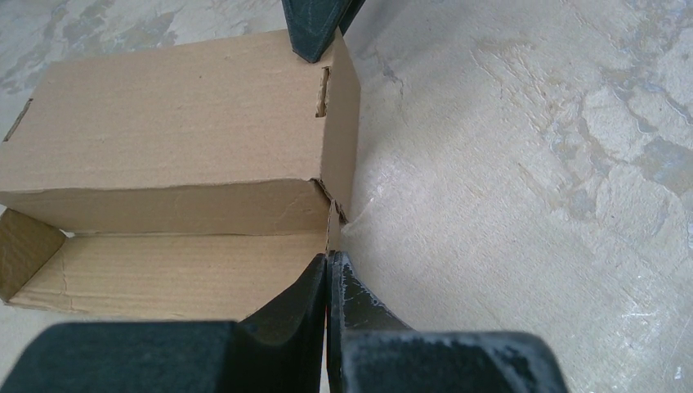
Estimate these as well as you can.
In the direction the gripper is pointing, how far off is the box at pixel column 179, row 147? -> The box at pixel column 179, row 147: 44 mm.
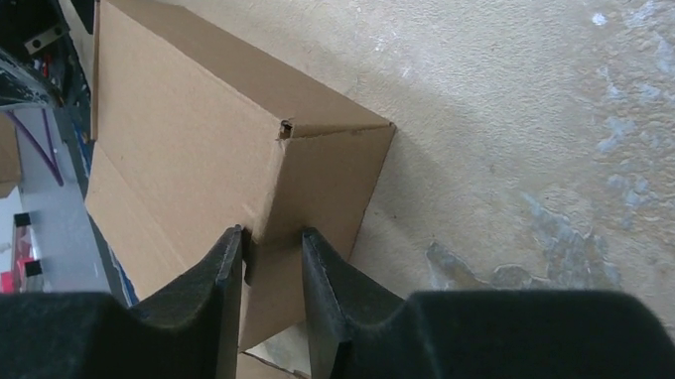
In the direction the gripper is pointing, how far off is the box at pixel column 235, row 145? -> The box at pixel column 235, row 145: 18 mm.
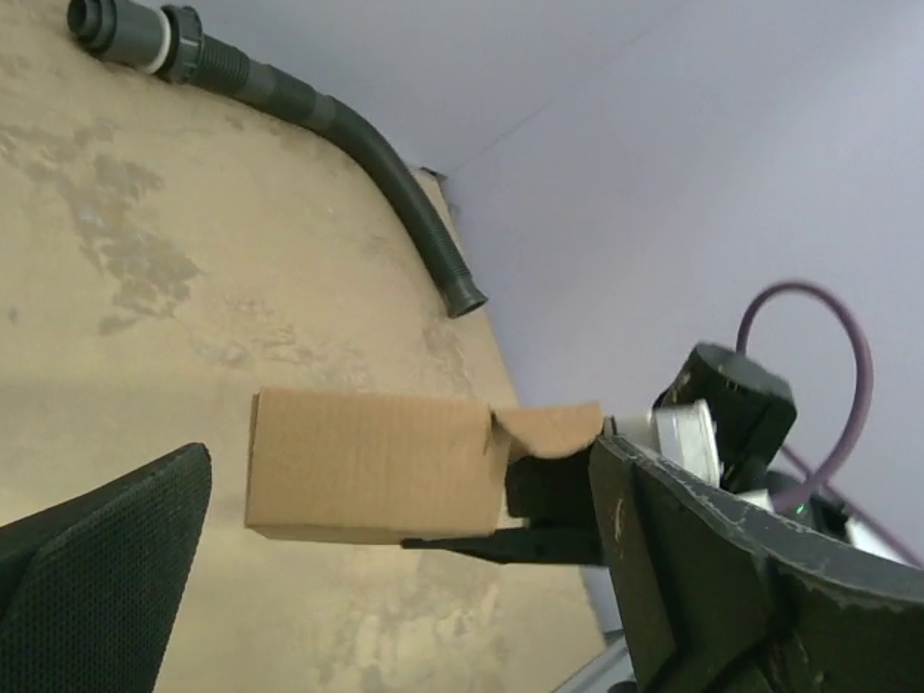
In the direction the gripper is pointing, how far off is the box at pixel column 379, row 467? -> The box at pixel column 379, row 467: 44 mm.
